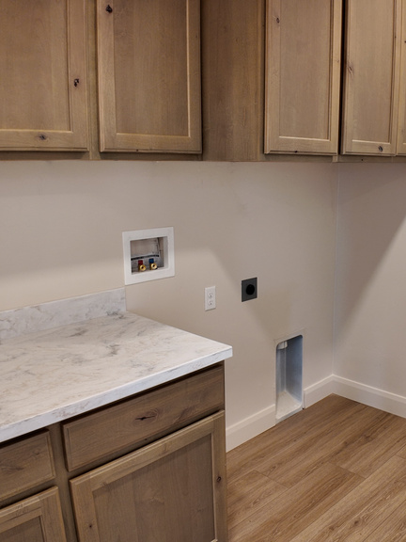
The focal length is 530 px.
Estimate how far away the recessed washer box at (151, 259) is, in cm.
224.4
